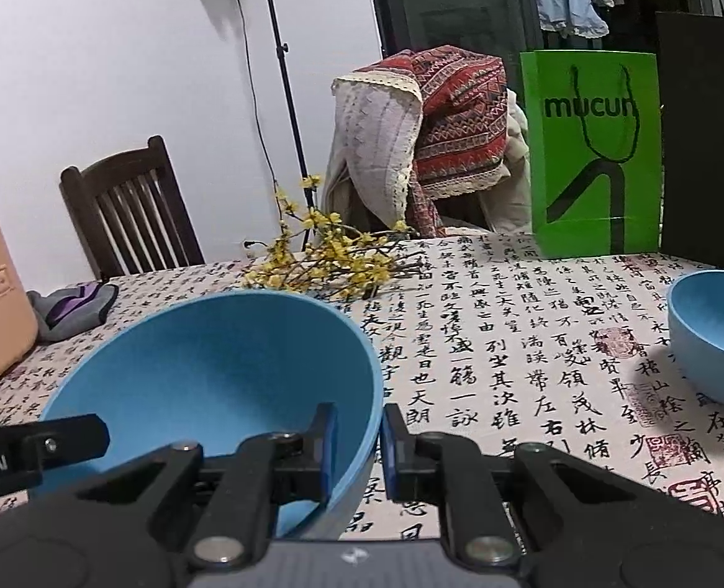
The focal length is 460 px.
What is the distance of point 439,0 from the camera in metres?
1.75

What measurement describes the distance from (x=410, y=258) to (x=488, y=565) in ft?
2.05

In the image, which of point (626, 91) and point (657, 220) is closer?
point (626, 91)

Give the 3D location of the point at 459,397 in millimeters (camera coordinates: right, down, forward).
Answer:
(83, 88, 382)

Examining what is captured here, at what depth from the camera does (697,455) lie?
260 millimetres

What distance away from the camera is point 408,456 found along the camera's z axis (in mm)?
99

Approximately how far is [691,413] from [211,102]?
1737mm

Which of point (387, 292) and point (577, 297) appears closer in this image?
point (577, 297)

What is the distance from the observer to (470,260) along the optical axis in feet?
2.08

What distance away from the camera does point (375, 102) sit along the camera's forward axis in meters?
1.07

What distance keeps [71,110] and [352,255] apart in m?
0.83

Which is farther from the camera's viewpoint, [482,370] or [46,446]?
[482,370]

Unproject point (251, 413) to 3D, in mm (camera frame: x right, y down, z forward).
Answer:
(-55, 59, 220)

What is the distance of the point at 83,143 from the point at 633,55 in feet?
3.69

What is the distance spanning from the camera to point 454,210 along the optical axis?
1.26 m

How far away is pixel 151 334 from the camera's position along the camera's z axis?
0.21 metres

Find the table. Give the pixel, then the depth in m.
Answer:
[541,366], 0.397 m

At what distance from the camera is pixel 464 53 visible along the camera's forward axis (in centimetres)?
115.6
